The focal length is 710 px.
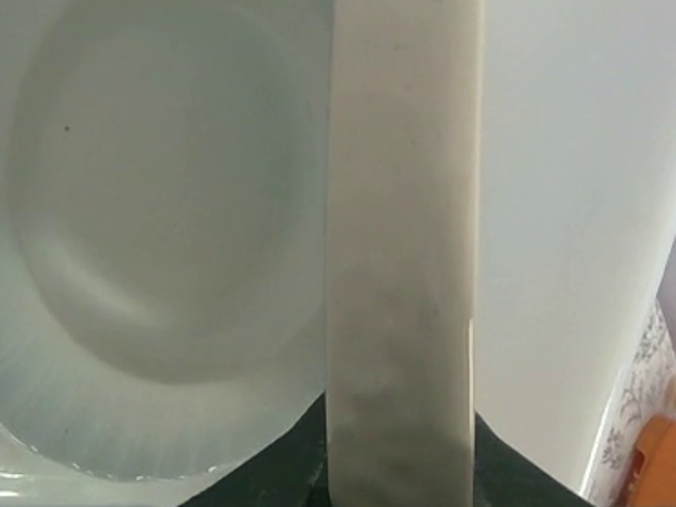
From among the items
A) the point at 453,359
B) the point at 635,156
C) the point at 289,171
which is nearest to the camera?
the point at 453,359

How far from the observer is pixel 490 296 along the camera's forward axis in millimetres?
260

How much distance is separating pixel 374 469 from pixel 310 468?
1.5 cm

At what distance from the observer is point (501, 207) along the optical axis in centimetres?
26.9

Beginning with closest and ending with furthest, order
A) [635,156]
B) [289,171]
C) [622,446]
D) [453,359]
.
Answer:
[453,359] → [289,171] → [635,156] → [622,446]

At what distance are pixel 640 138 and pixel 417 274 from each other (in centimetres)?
19.9

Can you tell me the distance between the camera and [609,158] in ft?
0.821

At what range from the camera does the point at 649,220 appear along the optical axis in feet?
0.779

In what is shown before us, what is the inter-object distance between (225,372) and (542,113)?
0.153m

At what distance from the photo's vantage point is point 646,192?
24.0 centimetres

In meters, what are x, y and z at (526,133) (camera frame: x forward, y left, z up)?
(0.272, -0.073, 0.046)

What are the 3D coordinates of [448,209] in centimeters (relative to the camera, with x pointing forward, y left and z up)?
(7.9, -1.2, 0.5)

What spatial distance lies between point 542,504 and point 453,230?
0.108 feet

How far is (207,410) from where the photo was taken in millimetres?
214

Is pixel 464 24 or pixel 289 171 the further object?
pixel 289 171

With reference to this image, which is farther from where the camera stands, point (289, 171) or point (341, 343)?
point (289, 171)

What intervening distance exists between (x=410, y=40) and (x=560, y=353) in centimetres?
18.3

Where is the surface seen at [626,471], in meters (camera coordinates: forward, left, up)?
(0.689, -0.294, -0.223)

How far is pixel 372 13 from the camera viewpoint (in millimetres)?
82

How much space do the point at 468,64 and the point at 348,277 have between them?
0.028m

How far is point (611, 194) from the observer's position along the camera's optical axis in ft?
0.807

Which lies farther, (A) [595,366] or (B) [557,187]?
(B) [557,187]

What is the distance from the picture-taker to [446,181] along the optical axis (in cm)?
7.9
